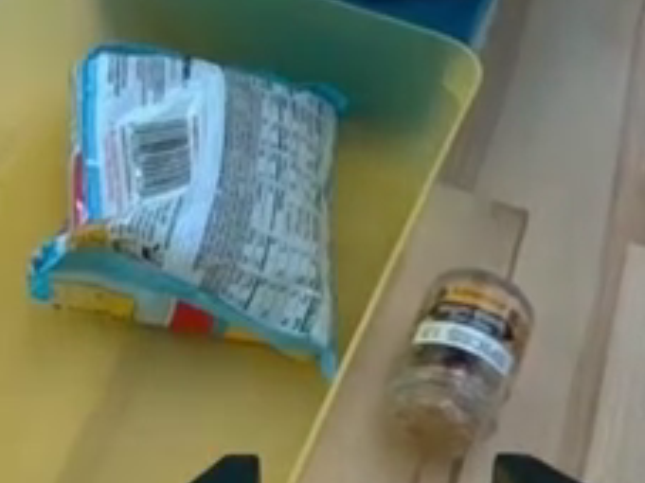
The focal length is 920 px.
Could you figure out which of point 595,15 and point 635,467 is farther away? point 595,15
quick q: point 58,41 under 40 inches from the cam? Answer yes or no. yes
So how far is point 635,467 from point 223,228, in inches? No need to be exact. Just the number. 7
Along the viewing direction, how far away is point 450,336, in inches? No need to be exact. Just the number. 12
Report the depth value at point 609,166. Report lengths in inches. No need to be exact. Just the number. 17
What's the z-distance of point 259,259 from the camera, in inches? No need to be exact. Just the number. 13
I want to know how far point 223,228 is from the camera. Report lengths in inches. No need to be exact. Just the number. 12
